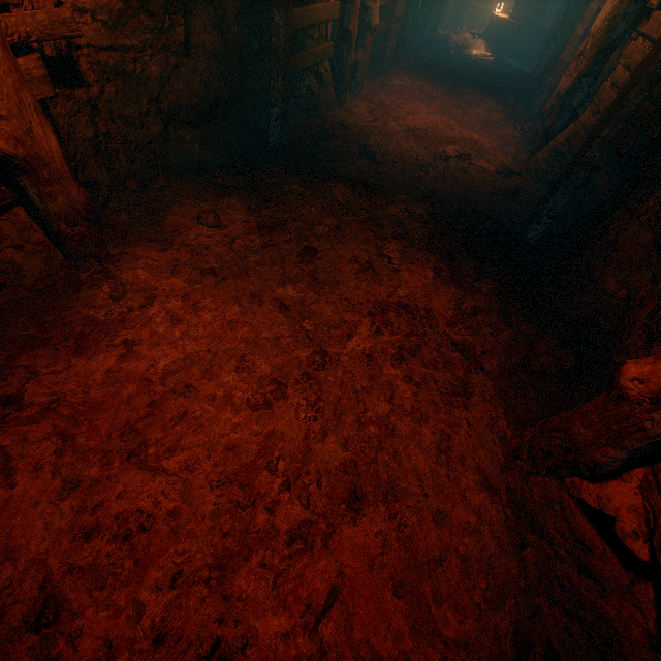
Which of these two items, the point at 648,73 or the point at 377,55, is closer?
the point at 648,73

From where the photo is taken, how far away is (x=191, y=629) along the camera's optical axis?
1715 millimetres

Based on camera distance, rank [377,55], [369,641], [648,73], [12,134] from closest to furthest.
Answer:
1. [369,641]
2. [12,134]
3. [648,73]
4. [377,55]

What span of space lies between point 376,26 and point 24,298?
7.99m

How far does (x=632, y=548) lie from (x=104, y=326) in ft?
12.9

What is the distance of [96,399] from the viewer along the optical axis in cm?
243

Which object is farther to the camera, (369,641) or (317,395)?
(317,395)

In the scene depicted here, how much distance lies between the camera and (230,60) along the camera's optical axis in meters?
4.46

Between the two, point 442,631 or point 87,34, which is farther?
point 87,34

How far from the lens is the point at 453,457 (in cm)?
254

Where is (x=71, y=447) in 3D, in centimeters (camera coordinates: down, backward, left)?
(78, -219, 172)

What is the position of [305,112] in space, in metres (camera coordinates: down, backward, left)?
(-4.28, -6.48, 0.50)

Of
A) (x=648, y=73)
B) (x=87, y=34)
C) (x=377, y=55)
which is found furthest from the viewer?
(x=377, y=55)

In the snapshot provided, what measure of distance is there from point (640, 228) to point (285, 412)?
3.89 meters

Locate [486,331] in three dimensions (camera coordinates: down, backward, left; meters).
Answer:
(0.01, -3.48, -1.65)

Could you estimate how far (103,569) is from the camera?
1.84m

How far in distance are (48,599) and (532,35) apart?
20.9m

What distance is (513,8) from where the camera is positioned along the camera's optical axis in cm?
1366

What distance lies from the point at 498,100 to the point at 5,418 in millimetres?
11638

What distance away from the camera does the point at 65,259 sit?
285 centimetres

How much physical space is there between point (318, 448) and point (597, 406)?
177 centimetres

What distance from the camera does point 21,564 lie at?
5.93 feet

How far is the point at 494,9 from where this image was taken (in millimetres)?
15953
